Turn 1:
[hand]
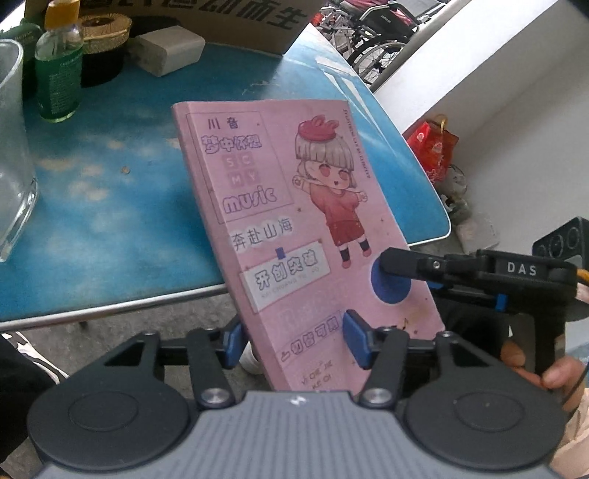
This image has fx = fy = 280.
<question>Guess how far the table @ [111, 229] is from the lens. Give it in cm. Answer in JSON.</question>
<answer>{"result_cm": 11.6}</answer>
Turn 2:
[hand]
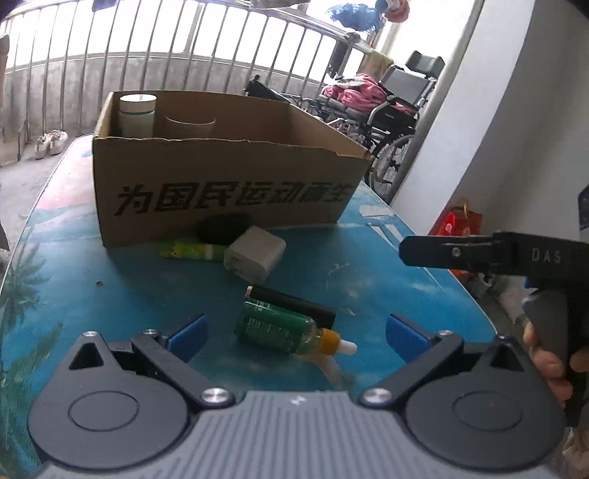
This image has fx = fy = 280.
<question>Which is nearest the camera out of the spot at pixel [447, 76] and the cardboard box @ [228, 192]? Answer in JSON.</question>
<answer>{"result": "cardboard box @ [228, 192]"}</answer>
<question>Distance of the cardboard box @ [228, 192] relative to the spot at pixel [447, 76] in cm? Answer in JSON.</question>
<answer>{"result_cm": 147.8}</answer>
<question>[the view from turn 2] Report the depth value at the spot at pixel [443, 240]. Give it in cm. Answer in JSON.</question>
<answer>{"result_cm": 16.7}</answer>
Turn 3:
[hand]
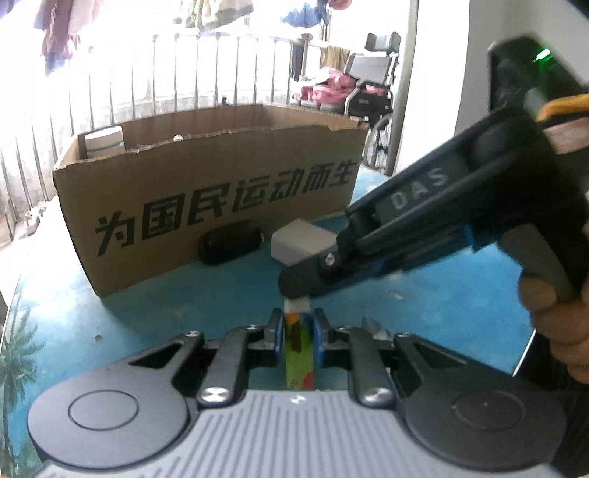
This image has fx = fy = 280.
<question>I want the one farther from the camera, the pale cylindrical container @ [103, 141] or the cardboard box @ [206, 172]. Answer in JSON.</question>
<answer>{"result": "pale cylindrical container"}</answer>
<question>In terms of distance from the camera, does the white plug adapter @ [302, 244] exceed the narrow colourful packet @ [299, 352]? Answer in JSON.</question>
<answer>{"result": true}</answer>
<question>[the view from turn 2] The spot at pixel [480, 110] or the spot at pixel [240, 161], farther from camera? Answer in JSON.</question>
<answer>{"result": "spot at pixel [480, 110]"}</answer>
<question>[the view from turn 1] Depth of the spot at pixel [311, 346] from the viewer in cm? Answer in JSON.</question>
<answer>{"result_cm": 13.2}</answer>
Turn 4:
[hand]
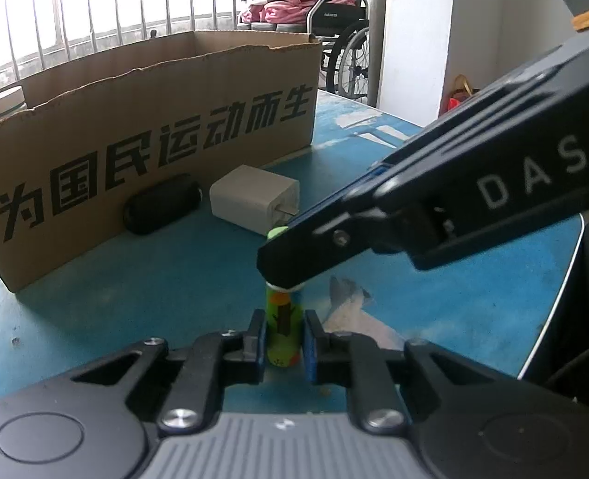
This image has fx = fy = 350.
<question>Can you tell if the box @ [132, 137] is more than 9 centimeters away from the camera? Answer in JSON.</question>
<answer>{"result": true}</answer>
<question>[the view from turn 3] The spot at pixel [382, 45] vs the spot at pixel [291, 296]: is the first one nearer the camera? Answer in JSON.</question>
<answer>{"result": false}</answer>
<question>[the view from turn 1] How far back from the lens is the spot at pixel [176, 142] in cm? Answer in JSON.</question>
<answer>{"result_cm": 15.8}</answer>
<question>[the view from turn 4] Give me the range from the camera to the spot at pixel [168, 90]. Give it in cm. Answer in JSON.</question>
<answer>{"result_cm": 20.3}</answer>
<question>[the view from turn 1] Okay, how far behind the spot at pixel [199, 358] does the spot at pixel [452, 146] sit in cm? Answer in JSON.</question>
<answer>{"result_cm": 102.2}</answer>
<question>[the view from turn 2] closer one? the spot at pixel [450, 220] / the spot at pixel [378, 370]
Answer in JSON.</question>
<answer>{"result": "spot at pixel [378, 370]"}</answer>
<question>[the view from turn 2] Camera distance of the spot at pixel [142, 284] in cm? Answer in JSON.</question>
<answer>{"result_cm": 21.5}</answer>
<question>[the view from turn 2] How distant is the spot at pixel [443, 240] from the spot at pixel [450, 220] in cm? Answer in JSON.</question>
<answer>{"result_cm": 114.1}</answer>
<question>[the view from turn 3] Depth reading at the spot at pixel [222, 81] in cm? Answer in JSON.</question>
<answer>{"result_cm": 163.0}</answer>
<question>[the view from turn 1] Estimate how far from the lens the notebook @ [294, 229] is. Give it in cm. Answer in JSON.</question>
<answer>{"result_cm": 15.4}</answer>
